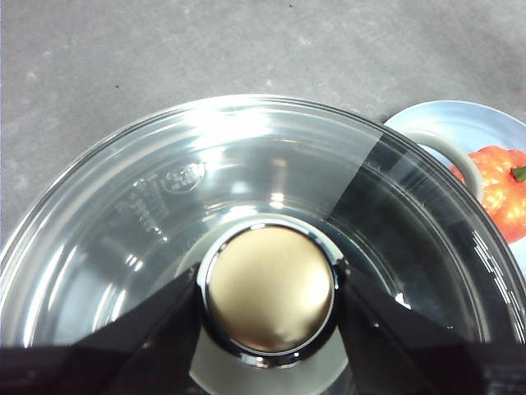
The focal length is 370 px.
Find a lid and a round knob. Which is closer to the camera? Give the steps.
Lid: at (145, 203), depth ≈ 21.1 cm
Round knob: at (271, 285), depth ≈ 11.4 cm
Depths: 11.4 < 21.1
Closer to the camera: round knob
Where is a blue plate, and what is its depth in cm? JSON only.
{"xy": [473, 125], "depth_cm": 37.9}
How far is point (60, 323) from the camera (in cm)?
18.4
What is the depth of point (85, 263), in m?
0.195
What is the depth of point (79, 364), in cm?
6.4
